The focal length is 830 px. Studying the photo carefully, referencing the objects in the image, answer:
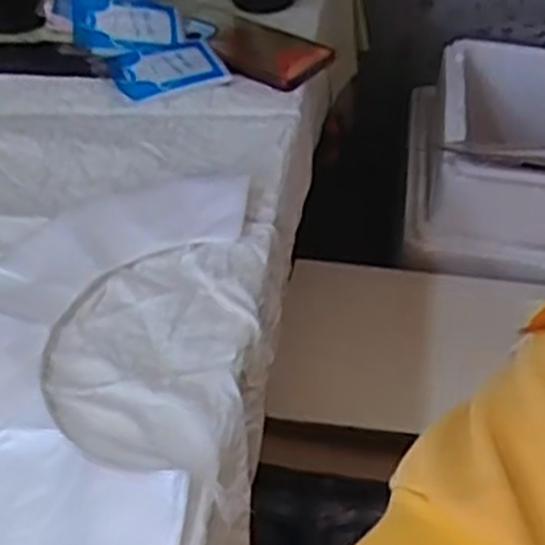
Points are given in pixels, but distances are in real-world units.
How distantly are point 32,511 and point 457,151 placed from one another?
574mm

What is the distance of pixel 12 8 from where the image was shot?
791 mm

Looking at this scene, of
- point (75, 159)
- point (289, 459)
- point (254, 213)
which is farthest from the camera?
point (289, 459)

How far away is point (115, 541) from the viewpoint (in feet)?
1.335

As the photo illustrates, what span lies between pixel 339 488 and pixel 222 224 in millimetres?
293

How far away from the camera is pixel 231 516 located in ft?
1.417

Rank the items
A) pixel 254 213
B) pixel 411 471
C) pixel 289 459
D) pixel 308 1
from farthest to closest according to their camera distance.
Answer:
pixel 308 1, pixel 289 459, pixel 254 213, pixel 411 471

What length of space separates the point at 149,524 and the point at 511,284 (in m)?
0.582

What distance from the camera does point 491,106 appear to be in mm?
1034

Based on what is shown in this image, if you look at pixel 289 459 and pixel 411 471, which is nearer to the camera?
pixel 411 471

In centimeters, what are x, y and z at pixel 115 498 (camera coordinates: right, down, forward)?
(-7.9, 11.5, 42.4)

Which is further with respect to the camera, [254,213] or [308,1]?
[308,1]

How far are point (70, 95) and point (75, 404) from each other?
316mm

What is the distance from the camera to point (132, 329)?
522 mm

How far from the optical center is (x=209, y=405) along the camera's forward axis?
1.554ft

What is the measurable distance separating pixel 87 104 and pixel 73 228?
16.6cm

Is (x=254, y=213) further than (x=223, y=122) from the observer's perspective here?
No

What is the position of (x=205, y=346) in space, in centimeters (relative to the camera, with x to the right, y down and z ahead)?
(-3.9, 4.5, 50.2)

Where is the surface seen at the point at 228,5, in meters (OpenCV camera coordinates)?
(-0.038, -0.250, 0.815)

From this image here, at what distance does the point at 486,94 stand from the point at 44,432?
29.56 inches

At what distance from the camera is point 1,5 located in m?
0.792

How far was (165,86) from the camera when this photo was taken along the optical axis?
0.701 meters

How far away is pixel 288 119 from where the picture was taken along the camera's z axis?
677 millimetres
